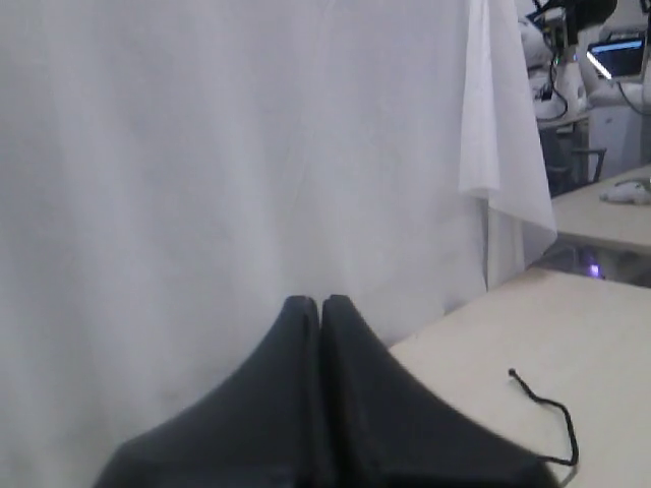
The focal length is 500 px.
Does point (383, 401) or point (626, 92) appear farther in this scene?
point (626, 92)

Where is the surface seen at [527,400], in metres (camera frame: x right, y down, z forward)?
(0.293, 0.257, 0.726)

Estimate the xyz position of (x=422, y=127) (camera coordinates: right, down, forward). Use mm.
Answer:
(180, -171, 909)

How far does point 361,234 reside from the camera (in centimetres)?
85.7

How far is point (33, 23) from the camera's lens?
536 millimetres

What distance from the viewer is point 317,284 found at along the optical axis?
0.816 metres

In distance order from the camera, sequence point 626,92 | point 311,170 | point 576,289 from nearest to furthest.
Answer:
1. point 311,170
2. point 576,289
3. point 626,92

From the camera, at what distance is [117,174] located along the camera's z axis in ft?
1.988

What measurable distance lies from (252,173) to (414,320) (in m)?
0.465

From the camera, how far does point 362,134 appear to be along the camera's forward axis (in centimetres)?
82.2

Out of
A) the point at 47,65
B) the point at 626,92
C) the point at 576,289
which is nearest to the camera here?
the point at 47,65

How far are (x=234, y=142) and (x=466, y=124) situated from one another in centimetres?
49.7

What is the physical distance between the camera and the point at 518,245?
3.786ft

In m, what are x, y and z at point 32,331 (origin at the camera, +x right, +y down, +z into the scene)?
(-0.339, 0.128, 0.588)

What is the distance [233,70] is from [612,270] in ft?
4.359

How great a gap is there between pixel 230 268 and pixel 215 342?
10.9 cm

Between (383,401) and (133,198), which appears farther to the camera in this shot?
(133,198)

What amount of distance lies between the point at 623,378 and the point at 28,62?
2.871 feet

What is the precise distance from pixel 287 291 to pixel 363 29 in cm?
42.6

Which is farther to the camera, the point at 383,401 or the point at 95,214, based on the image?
the point at 95,214

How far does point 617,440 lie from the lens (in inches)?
24.48

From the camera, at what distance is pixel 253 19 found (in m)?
0.673

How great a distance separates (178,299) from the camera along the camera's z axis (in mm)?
679
